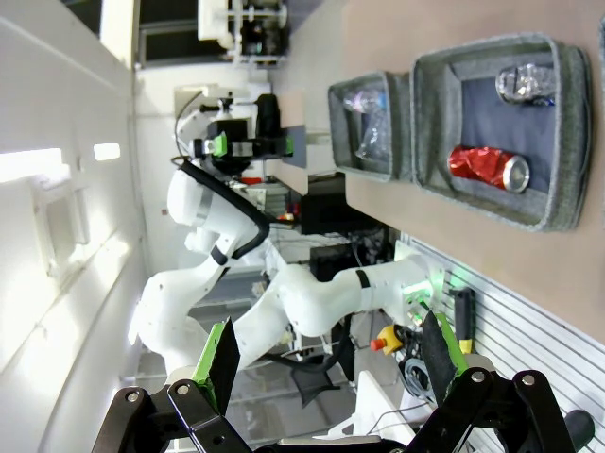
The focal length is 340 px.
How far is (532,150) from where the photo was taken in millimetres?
377

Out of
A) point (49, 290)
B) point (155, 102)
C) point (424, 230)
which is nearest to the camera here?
point (424, 230)

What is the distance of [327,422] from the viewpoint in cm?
307.2

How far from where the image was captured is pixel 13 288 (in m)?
1.556

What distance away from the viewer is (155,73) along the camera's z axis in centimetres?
491.5

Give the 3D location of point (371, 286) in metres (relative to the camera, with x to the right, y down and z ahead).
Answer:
(0.161, 0.134, 0.846)

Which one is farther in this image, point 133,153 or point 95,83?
point 133,153

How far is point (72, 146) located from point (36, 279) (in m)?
1.467

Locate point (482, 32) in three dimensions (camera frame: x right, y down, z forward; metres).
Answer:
(0.269, -0.307, 0.415)

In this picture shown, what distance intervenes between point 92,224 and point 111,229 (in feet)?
2.057

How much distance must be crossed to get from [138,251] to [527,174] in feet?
18.141

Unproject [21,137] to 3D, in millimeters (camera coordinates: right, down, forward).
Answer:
(-2012, -674, 1758)

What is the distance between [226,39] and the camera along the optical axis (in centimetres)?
418.2

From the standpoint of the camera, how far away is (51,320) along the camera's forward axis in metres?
1.961

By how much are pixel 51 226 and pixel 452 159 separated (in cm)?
281.2

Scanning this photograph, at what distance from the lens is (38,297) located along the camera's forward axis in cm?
183.9

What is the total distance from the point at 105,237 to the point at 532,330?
4008 mm

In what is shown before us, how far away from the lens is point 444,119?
0.529 meters

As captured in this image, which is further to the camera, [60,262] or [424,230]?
[60,262]

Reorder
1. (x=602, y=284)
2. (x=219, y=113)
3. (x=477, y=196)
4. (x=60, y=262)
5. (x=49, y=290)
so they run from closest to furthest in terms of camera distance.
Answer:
1. (x=602, y=284)
2. (x=477, y=196)
3. (x=219, y=113)
4. (x=49, y=290)
5. (x=60, y=262)

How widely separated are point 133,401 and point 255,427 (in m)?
3.503

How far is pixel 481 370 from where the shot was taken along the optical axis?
104 mm
